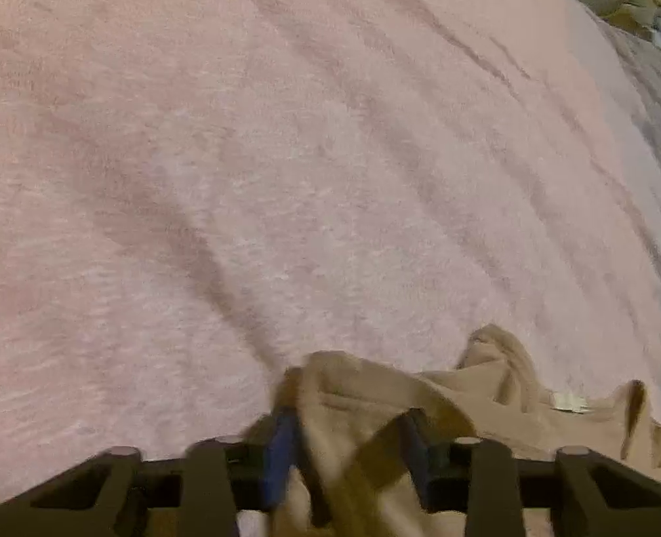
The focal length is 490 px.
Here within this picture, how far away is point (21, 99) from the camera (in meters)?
0.14

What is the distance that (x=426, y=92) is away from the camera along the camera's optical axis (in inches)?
11.23

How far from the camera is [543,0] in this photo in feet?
2.00

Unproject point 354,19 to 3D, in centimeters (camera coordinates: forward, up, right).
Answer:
(26.9, 15.0, 1.3)

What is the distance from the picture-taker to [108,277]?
13.9cm

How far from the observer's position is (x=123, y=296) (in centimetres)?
14.0

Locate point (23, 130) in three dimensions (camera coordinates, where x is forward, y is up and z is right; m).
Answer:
(0.137, 0.048, -0.104)

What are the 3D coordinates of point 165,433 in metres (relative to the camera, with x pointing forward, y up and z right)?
(0.130, -0.047, -0.048)

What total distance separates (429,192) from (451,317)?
0.222 feet

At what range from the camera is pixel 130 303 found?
0.461ft

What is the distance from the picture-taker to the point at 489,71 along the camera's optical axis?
1.166 feet

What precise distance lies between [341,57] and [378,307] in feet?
0.46

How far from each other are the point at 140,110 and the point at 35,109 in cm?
4.0

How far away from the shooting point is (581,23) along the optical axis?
2.401 ft

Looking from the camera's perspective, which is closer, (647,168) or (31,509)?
(31,509)

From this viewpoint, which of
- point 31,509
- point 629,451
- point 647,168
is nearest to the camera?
point 31,509

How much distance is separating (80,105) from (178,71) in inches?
1.80

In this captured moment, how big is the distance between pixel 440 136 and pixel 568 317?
14.5cm

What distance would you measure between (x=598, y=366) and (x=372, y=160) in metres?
0.22

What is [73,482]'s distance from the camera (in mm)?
78

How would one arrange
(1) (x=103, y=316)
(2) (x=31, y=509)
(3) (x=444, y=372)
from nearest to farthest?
(2) (x=31, y=509)
(1) (x=103, y=316)
(3) (x=444, y=372)

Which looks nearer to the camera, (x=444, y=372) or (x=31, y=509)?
(x=31, y=509)

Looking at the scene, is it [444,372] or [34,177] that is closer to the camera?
[34,177]
